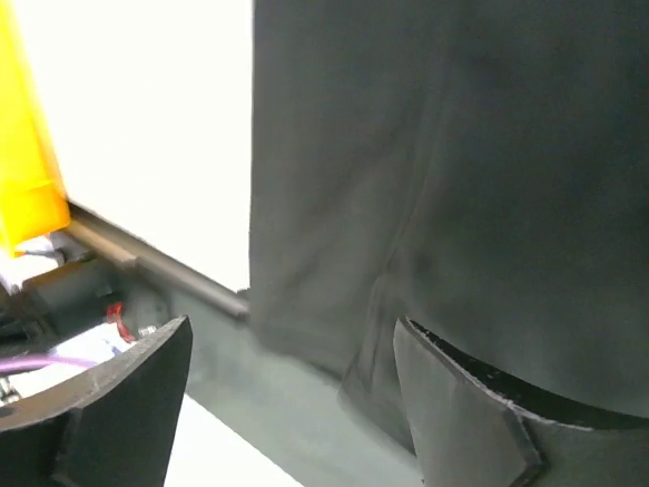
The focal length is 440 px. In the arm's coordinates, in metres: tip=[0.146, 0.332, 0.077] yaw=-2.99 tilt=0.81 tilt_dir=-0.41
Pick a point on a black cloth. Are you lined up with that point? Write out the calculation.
Black cloth: pixel (453, 155)
Going straight down, the gripper lands at: (395, 261)
Offset right in the image ≈ 0.020 m
Offset up in the image ≈ 0.051 m
Image right, in the arm's axes = (cos(yaw), sin(yaw)) = (cos(-2.99), sin(-2.99)) = (-0.989, -0.151)
Image up, in the arm's axes = (-sin(yaw), cos(yaw)) = (0.151, -0.989)
Move = offset right * image right + offset up * image up = 0.020 * (-0.989, -0.151) + 0.051 * (0.151, -0.989) = (-0.012, -0.053) m
New position = tip + move = (0.146, 0.332) + (-0.012, -0.053) = (0.134, 0.279) m
Length of the move = sqrt((-0.012)^2 + (-0.053)^2) = 0.054 m
Lined up (within 0.02 m)? 0.054 >= 0.02, so no
